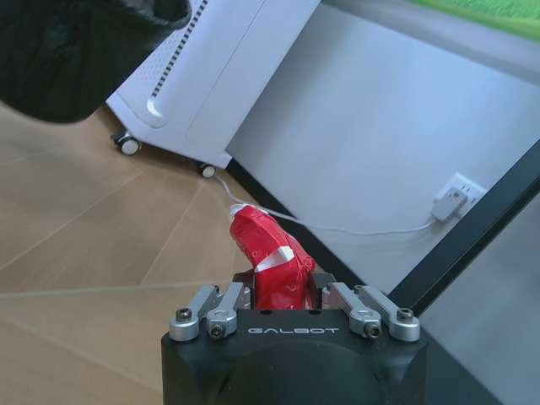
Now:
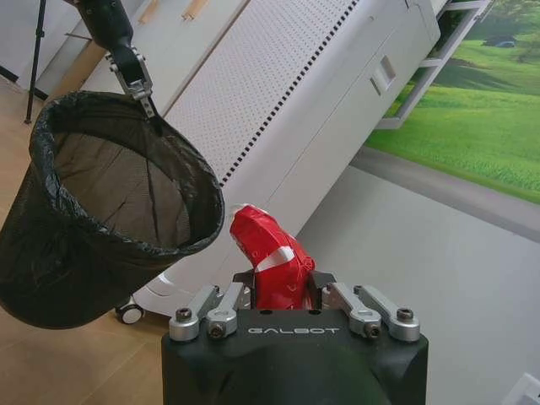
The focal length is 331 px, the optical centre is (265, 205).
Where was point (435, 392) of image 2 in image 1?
[387, 197]
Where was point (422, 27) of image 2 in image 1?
out of view
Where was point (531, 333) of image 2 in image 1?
[466, 143]
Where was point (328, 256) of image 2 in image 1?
[303, 98]
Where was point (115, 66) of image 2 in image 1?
out of view
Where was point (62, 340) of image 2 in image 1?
[76, 158]
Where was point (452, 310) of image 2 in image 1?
[408, 133]
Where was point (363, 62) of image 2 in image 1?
out of view
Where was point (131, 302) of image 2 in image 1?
[127, 135]
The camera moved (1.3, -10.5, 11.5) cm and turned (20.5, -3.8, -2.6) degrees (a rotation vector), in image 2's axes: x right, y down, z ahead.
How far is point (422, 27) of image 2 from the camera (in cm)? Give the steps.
In image 1: out of view, so can't triangulate
Depth ≈ 83.8 cm
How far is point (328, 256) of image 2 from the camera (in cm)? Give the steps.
In image 1: (303, 98)
Lens distortion: small
With the camera's turn undone = (303, 98) rotated by (-20.5, 3.8, 2.6) degrees = (325, 222)
Parallax in y = 222 - 256 = -34 px
Pixels from centre = 222 - 205 = 17 px
Depth = (focal length * move down - pixels from centre * move ahead) / parallax = (331 * (-10.5) - 17 * 11.5) / (-34) = (-3475.5 - 195.5) / (-34) = -3671 / (-34) = 108.0 cm
